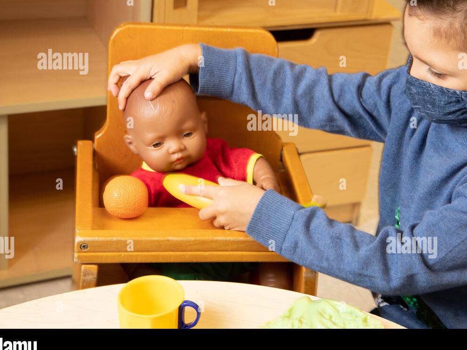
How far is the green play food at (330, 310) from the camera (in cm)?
85.5
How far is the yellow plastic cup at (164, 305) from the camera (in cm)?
83.7
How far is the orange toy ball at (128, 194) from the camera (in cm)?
115.5
